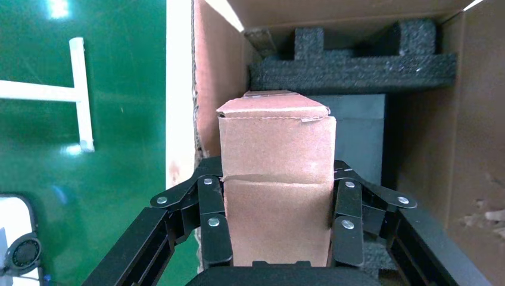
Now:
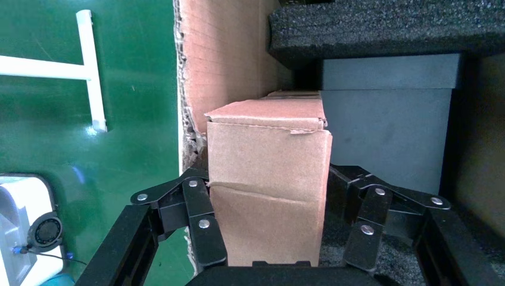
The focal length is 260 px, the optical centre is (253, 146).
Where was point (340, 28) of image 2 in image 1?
[298, 77]
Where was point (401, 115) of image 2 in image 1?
[349, 138]
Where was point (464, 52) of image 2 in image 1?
[387, 93]
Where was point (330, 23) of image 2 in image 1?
[291, 74]
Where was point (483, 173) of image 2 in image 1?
[408, 180]
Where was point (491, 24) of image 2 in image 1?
[394, 80]
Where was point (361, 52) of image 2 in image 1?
[316, 92]
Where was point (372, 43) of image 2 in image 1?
[321, 88]
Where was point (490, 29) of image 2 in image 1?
[394, 83]
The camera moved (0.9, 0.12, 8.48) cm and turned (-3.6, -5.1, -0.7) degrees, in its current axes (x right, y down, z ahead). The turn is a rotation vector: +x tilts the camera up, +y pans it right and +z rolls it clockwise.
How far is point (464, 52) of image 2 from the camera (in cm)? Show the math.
Match in image 1: (387, 93)
Lens distortion: small
Without the rotation = (387, 93) rotated by (3.6, 5.1, 0.7) degrees = (421, 74)
Shift in x = 421 - 464 = -43 px
Pixels from centre = 421 - 253 = 168 px
Depth = (focal length * move right - pixels from centre * move ahead) / shift = (260 * 0.9 - 168 * 8.48) / (-43) = (234 - 1424.64) / (-43) = -1190.64 / (-43) = 27.7 cm
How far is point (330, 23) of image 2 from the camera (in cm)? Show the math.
Match in image 1: (291, 74)
Lens distortion: small
Without the rotation = (291, 74) rotated by (3.6, 5.1, 0.7) degrees = (317, 55)
Shift in y = 55 - 23 = 32 px
Pixels from centre = 55 - 146 = -91 px
Depth = (focal length * move down - pixels from centre * move ahead) / shift = (260 * 0.12 - (-91) * 8.48) / 32 = (31.2 - (-771.68)) / 32 = 802.88 / 32 = 25.1 cm
